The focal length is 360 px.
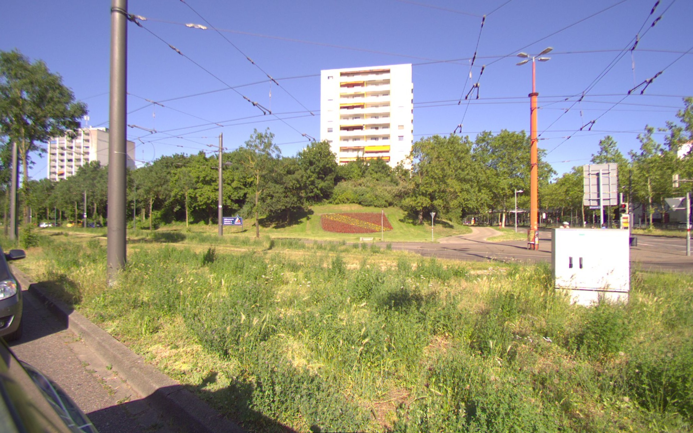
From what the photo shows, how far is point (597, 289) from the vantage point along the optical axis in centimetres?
648

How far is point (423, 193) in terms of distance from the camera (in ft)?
150

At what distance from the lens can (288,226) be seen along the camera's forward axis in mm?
47018

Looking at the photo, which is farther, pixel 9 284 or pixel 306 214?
pixel 306 214

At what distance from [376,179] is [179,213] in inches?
1476

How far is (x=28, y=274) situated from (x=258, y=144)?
17.5m

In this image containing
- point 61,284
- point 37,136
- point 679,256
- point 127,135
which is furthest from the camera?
point 679,256

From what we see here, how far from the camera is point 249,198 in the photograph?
54.9m

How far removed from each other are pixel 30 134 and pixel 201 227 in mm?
42377

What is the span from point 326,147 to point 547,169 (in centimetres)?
4580

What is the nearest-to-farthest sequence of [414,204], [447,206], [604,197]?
[604,197] < [414,204] < [447,206]

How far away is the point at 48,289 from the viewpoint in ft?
24.4

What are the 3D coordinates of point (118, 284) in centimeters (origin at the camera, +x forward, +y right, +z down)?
(656, -406, 122)

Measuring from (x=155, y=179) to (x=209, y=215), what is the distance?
19.0 meters

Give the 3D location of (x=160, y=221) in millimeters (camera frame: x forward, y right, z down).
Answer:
(69368, -34830, 1128)

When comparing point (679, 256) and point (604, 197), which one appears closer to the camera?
point (679, 256)

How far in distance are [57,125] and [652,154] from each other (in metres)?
57.9

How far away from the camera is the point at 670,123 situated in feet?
123

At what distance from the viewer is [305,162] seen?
52183mm

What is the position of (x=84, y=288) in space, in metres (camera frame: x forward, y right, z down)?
(6.55, -4.67, 1.30)

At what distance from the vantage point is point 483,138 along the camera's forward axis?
72988 millimetres

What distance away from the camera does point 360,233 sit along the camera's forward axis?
139 ft

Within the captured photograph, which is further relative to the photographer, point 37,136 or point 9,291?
point 37,136
